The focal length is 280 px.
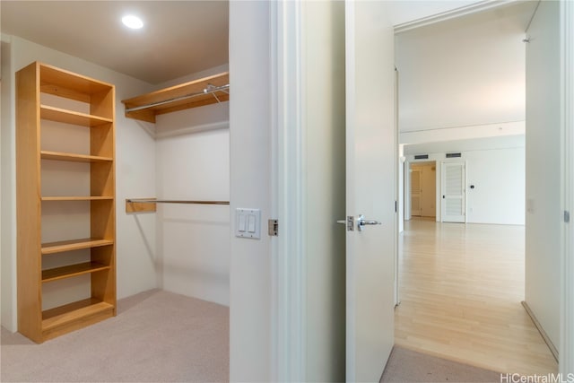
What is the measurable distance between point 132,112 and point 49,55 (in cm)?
80

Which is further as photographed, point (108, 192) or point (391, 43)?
point (108, 192)

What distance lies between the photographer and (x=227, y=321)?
8.37 feet

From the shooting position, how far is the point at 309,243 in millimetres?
1086

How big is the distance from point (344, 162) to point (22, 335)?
2874 mm

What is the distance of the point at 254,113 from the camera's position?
111 centimetres

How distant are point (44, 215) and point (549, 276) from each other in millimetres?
4105

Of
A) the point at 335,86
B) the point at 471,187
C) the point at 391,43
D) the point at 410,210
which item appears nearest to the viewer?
the point at 335,86

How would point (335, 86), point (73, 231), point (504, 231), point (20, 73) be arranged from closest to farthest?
point (335, 86) < point (20, 73) < point (73, 231) < point (504, 231)

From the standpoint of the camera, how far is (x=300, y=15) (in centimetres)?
99

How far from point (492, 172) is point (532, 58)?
715 centimetres

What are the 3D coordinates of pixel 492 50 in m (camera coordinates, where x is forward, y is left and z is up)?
(2.97, -2.16, 1.48)

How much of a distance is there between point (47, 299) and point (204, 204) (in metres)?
1.61

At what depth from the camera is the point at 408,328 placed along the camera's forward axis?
91.1 inches

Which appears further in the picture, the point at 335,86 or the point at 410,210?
the point at 410,210

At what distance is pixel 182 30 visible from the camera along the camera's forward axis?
89.0 inches

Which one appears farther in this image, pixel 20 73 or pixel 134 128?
pixel 134 128

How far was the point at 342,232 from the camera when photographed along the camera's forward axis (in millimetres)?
1439

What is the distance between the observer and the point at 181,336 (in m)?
2.26

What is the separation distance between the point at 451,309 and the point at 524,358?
30.6 inches

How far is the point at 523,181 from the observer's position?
7844 mm

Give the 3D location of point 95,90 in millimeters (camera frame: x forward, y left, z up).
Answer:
(2682, 1815, 961)

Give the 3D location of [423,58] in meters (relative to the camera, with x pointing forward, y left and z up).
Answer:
(3.21, -1.55, 1.50)
